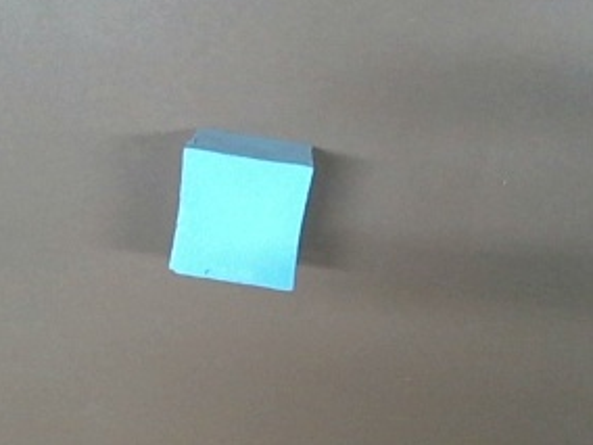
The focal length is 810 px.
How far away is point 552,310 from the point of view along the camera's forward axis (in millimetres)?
438

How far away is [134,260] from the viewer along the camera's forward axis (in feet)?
1.421

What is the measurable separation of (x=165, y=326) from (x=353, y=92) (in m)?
0.162

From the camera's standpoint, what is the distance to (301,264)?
0.433m

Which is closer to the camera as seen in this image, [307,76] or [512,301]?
[307,76]

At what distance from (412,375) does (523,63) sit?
0.175 meters

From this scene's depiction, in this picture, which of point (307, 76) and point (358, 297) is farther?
point (358, 297)

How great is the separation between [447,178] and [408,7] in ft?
0.291

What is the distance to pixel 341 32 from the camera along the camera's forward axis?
0.404m

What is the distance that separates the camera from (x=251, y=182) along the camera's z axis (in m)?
0.360

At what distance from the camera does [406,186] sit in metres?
0.423

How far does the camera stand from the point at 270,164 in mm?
358

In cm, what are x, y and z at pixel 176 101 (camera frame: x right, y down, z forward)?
(-6.1, -6.2, 41.2)

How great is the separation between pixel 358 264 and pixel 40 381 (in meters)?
0.190

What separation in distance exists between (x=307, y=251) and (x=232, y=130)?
0.247ft

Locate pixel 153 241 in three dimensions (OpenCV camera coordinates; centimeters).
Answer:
(-7.6, 1.0, 43.0)

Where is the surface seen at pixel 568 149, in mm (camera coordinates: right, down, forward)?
(139, -37, 417)

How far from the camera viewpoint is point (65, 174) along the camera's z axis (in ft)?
1.383

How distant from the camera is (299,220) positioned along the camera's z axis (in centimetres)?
36.4

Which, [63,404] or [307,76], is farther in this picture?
[63,404]

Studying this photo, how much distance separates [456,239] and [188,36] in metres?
0.173
